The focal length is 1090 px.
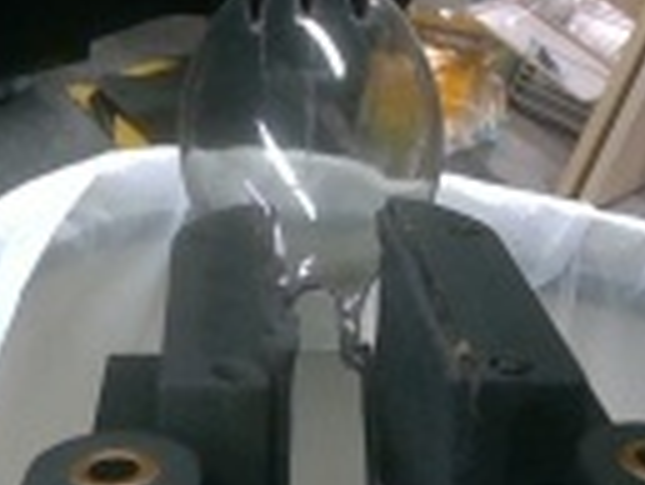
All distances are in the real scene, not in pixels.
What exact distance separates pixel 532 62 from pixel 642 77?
0.47 meters

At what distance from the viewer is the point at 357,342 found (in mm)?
97

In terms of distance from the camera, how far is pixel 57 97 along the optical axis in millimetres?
1627

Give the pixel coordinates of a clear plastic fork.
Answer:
(307, 102)

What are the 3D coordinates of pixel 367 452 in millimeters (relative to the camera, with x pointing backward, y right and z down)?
(-90, 3, 17)

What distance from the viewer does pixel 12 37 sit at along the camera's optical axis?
1378 millimetres

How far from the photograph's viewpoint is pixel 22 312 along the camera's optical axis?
0.18 m

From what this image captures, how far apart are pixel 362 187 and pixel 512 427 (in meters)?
0.04

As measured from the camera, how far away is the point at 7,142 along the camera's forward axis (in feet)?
4.99

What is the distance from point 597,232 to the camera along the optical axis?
0.716 feet

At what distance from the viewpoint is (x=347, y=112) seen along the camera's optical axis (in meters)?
0.12

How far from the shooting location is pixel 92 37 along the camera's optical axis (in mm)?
1473

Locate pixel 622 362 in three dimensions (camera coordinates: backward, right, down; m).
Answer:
(-0.232, 0.061, 0.025)
